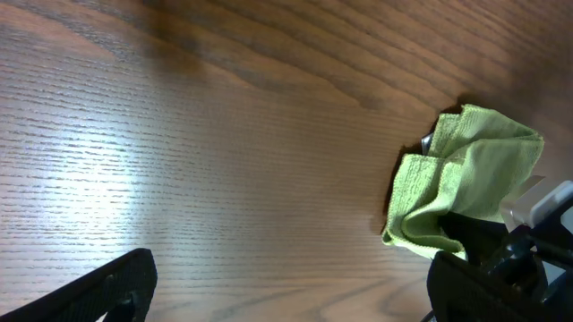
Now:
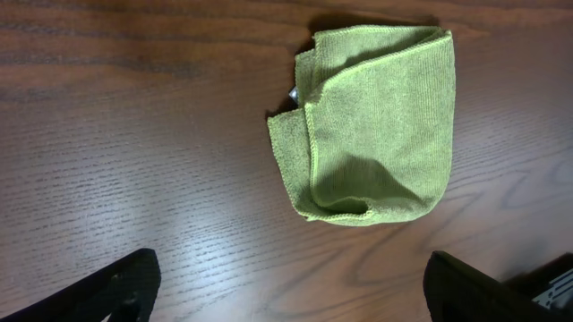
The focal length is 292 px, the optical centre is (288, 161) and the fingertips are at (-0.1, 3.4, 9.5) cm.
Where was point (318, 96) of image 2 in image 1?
[461, 160]
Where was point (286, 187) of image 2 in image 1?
[389, 212]
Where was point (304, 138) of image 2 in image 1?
[425, 181]
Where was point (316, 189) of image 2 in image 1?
[408, 221]
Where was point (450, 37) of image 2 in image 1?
[542, 142]
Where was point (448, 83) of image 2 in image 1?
[527, 176]
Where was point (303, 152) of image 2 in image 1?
[416, 190]
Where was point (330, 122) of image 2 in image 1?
[451, 181]
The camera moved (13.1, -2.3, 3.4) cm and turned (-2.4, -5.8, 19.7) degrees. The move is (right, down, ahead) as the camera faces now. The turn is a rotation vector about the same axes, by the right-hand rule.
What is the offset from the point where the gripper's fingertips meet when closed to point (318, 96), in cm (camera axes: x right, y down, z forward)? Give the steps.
Match in image 1: (461, 160)
Lens distortion: small
With the camera's turn undone = (461, 160) rotated by (2.4, 5.8, -19.7) degrees = (490, 80)
Disparity in x = 490 - 318 = 172 px
Pixels from centre = 490 - 288 = 202 px
Depth = (focal length × move right - pixels from centre × move ahead) / disparity = (292 × 13.1 - 202 × 3.4) / 172 = (3825.2 - 686.8) / 172 = 3138.4 / 172 = 18.2 cm
Right of the camera = (x - centre x) × depth / focal length = (318 - 288) × 18.2 / 292 = 1.9 cm
Down from the camera = (y - centre y) × depth / focal length = (96 - 161) × 18.2 / 292 = -4.1 cm
From the fingertips = (right, down, depth) - fingertips = (1.9, -4.1, 18.2) - (-0.1, 3.4, 9.5) = (2.0, -7.5, 8.7) cm
Is that point where the fingertips would close? no
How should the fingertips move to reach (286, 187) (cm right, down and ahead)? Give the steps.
Match in image 1: (389, 212)
Lens distortion: small
With the camera's turn undone = (389, 212) rotated by (2.4, 5.8, -19.7) degrees = (432, 158)
Disparity in x = 432 - 286 = 146 px
Pixels from centre = 432 - 288 = 144 px
Depth = (focal length × move right - pixels from centre × move ahead) / disparity = (292 × 13.1 - 144 × 3.4) / 146 = (3825.2 - 489.6) / 146 = 3335.6 / 146 = 22.8 cm
Right of the camera = (x - centre x) × depth / focal length = (286 - 288) × 22.8 / 292 = -0.2 cm
Down from the camera = (y - centre y) × depth / focal length = (187 - 161) × 22.8 / 292 = 2.0 cm
From the fingertips = (right, down, depth) - fingertips = (-0.2, 2.0, 22.8) - (-0.1, 3.4, 9.5) = (-0.1, -1.4, 13.3) cm
Is that point where the fingertips would close? no
